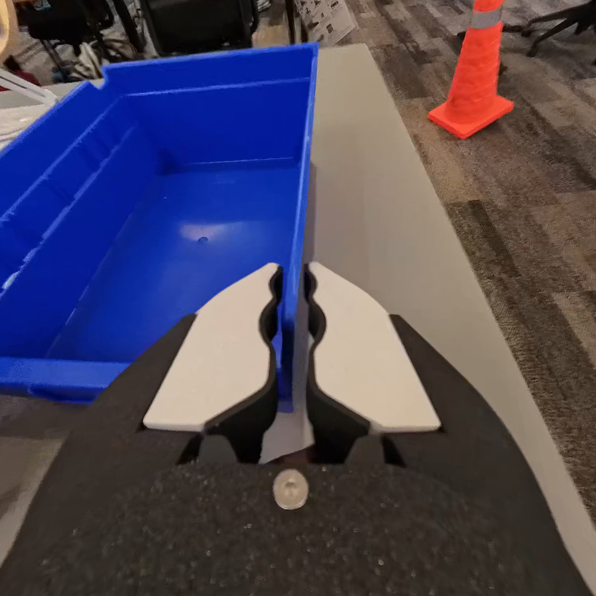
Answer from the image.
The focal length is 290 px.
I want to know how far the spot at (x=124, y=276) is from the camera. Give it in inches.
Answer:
10.0 in
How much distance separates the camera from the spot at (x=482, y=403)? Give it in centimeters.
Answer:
6.9 cm
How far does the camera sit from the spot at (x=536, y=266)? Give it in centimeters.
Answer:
105.9 cm
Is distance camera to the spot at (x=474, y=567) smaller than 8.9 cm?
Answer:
yes
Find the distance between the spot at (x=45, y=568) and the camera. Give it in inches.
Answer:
1.7 in
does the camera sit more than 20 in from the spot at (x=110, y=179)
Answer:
no
